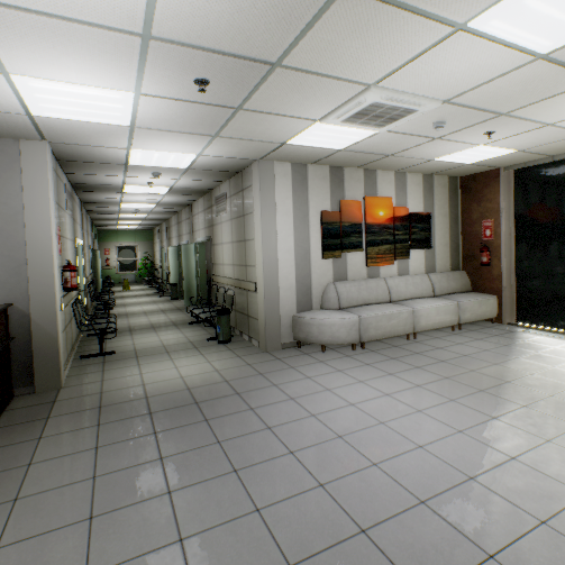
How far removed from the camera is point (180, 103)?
3.64 metres

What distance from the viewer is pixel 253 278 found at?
6692 millimetres

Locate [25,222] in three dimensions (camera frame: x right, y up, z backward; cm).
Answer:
(-330, 79, -476)

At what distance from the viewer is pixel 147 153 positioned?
5.44 metres

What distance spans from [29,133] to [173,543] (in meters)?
4.68

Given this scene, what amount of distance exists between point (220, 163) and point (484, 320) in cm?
653

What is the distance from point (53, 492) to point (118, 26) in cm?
338

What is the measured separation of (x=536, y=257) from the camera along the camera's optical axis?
6.90 metres

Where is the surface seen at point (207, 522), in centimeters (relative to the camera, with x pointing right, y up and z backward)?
(-48, -155, -246)

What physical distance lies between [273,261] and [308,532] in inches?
172

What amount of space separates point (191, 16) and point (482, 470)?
12.7 ft

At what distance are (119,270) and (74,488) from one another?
2075cm

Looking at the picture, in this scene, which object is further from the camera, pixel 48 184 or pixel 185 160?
pixel 185 160

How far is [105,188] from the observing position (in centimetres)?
817

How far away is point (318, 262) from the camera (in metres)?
6.65

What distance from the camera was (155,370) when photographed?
5650 millimetres

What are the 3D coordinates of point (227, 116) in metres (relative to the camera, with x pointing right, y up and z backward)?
(-0.62, 1.90, -4.01)

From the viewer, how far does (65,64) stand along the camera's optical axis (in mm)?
2845

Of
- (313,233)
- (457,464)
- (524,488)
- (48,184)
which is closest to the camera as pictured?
(524,488)

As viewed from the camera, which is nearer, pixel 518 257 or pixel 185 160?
pixel 185 160

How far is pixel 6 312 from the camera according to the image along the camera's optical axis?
4.71m

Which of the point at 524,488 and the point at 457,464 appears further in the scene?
the point at 457,464

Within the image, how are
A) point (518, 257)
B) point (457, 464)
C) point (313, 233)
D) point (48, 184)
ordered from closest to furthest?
point (457, 464) → point (48, 184) → point (313, 233) → point (518, 257)
